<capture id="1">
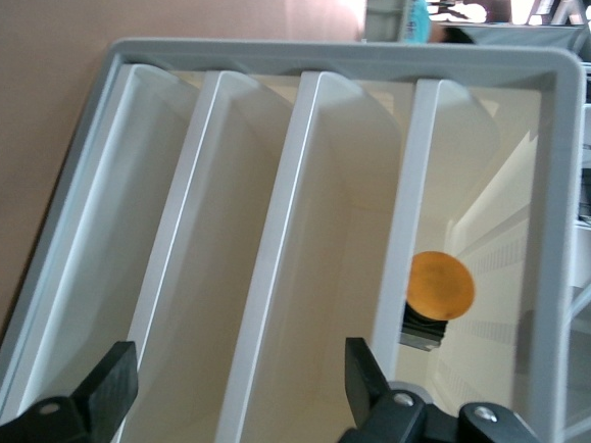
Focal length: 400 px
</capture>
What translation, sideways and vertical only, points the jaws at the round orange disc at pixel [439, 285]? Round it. right 0.10 m, up 0.01 m
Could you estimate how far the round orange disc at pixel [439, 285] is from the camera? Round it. 0.21 m
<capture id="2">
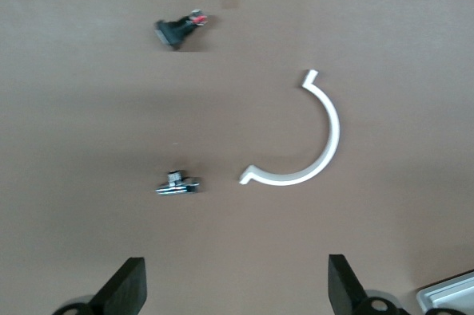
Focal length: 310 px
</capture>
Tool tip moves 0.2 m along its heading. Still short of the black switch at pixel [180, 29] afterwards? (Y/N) Y
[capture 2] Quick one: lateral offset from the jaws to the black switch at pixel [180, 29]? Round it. left 0.09 m
